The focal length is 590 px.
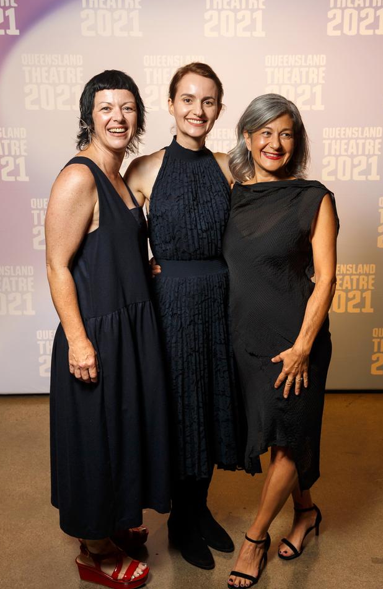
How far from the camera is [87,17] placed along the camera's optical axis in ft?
11.1

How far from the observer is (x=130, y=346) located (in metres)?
1.85

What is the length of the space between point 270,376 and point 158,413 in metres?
0.38

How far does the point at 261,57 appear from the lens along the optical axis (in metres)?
3.45

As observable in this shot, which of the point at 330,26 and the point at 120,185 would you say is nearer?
the point at 120,185

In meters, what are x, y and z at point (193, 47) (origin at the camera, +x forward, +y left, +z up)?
(3.43, -0.01, 1.43)

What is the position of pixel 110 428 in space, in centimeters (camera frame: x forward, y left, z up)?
(185, 25, -42)

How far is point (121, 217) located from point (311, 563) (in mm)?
1424

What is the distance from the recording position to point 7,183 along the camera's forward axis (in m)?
3.57

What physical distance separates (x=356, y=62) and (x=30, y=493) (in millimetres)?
2933

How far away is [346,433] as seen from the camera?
10.7 ft

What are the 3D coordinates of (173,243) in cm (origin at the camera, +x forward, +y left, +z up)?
(201, 6, 17)

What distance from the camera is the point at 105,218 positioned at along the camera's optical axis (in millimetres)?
1792

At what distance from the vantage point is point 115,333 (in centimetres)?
182

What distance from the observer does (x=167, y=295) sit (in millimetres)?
2004

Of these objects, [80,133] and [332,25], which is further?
[332,25]

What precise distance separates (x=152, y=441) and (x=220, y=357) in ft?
1.21

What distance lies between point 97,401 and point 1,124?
229 centimetres

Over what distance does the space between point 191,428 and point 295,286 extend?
614 mm

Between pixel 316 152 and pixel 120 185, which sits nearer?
pixel 120 185

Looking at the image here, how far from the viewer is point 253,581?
2.03 metres
